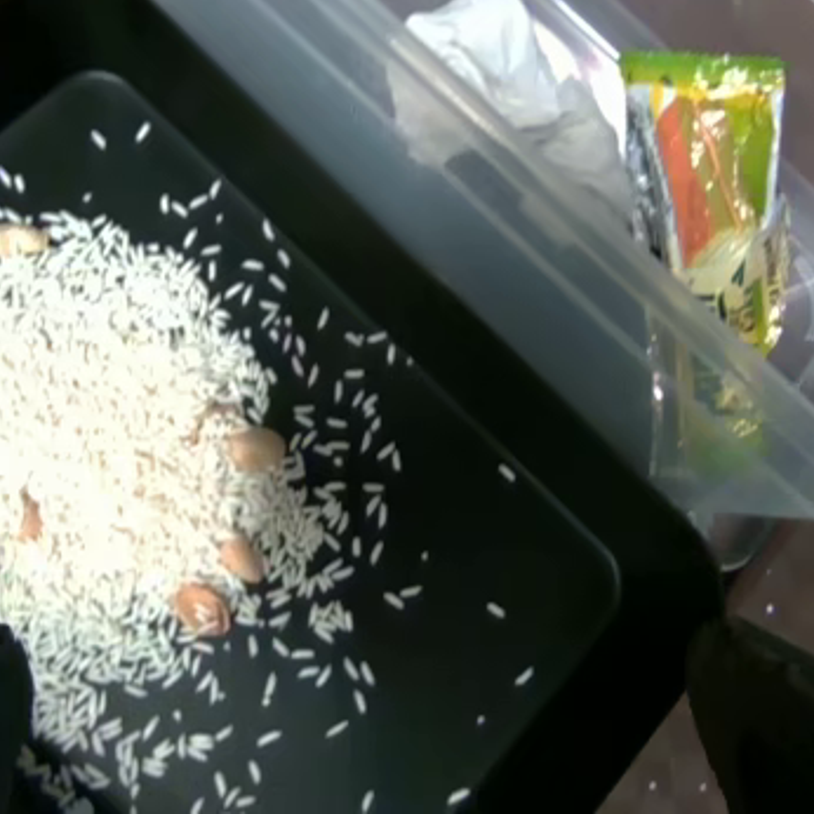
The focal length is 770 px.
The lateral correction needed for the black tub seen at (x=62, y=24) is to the left.
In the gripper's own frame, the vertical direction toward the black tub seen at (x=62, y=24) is up.
